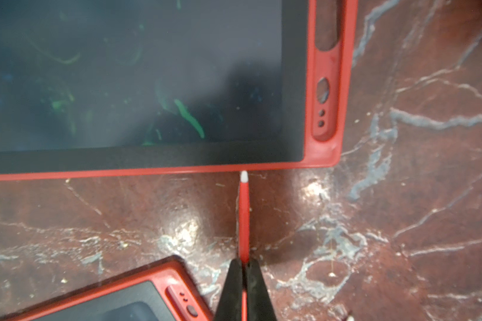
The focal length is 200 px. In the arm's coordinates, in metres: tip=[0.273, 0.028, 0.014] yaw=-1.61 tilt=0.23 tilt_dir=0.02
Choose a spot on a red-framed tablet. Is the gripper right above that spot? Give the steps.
Red-framed tablet: at (172, 80)
Spot straight below the gripper: (244, 269)
Error right in the picture ≈ -0.028 m
Error up in the picture ≈ 0.080 m
Picture right, in the arm's axes = (cos(yaw), sin(yaw)) = (cos(-1.61), sin(-1.61)) = (-0.039, -0.999)
Picture up, in the arm's axes = (-sin(yaw), cos(yaw)) = (0.999, -0.039)
Move = error right * picture right + error up * picture up = -0.028 * (-0.039, -0.999) + 0.080 * (0.999, -0.039) = (0.081, 0.025) m
Goal = tip + move = (0.273, 0.028) + (0.081, 0.025) = (0.354, 0.053) m
Distance to move = sqrt(0.081^2 + 0.025^2) = 0.085 m
Lined up (within 0.02 m)? 0.085 >= 0.02, so no
